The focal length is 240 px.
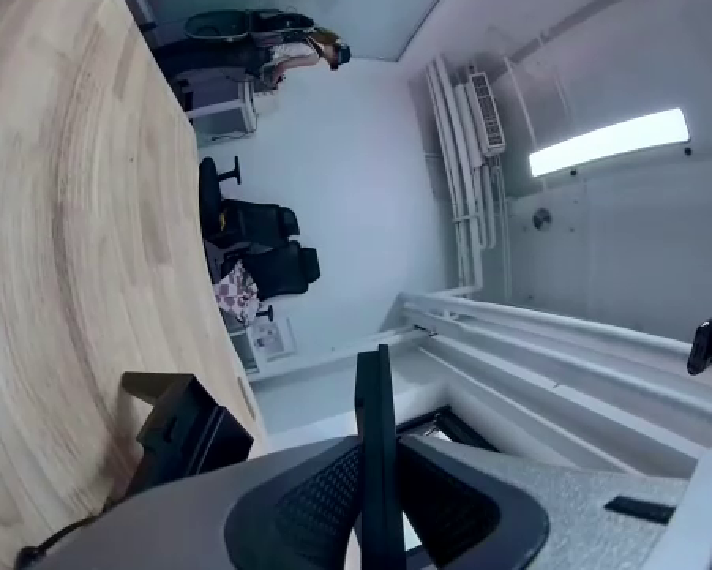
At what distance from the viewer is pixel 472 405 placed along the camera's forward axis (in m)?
1.31

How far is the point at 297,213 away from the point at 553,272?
2.64 meters

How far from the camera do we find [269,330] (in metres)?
1.99

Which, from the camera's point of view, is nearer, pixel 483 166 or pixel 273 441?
pixel 273 441

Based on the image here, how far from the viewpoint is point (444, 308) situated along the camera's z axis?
6.178 feet

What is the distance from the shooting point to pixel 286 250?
7.264 feet

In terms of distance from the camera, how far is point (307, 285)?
2.40 meters

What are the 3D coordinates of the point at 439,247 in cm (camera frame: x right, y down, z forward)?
(100.8, -48.2, 281.4)

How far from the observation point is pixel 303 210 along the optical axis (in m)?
2.40

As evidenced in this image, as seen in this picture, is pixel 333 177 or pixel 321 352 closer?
pixel 321 352

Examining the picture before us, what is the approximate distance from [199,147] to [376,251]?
2.13 meters

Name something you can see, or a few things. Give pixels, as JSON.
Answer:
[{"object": "handset", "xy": [378, 504]}]

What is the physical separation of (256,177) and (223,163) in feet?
1.24

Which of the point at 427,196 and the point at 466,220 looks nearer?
the point at 466,220

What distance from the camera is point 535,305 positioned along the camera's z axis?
86.01 inches

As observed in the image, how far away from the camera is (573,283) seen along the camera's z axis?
1.75 metres

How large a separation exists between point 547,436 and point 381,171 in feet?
9.05

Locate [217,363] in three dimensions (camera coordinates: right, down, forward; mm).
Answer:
(-279, 148, 428)
